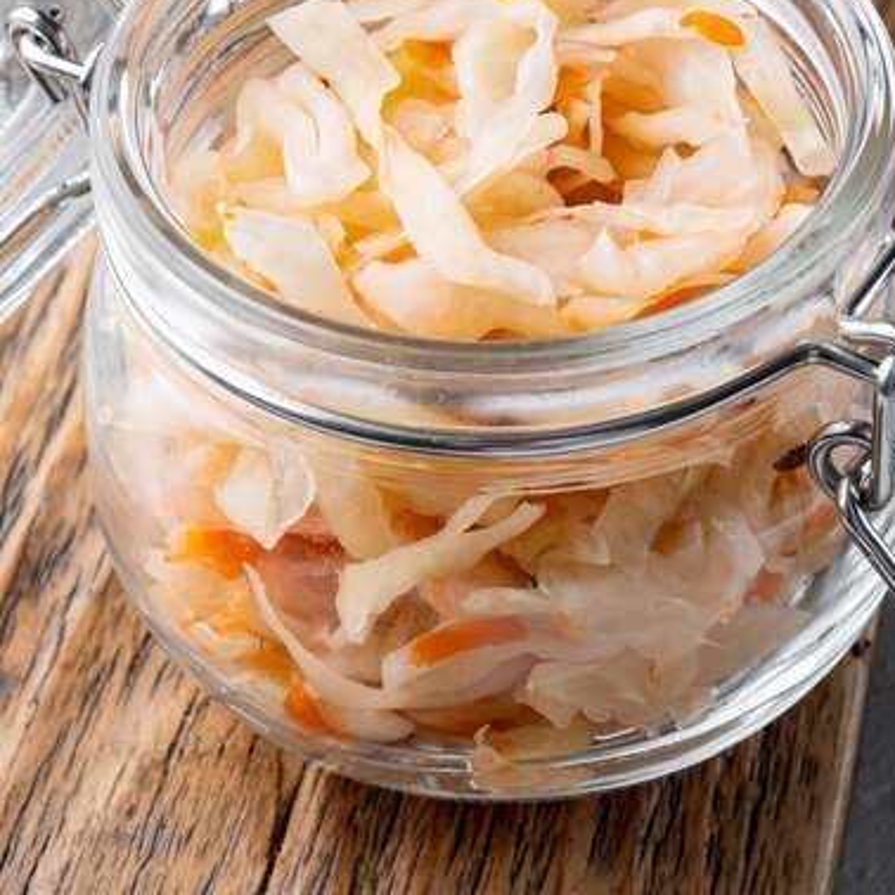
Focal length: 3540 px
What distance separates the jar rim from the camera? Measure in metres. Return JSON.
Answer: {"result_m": 0.367}
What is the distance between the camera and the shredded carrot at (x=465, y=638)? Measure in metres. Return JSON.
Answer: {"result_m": 0.385}
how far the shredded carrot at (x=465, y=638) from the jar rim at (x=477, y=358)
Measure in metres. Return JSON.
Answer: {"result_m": 0.036}
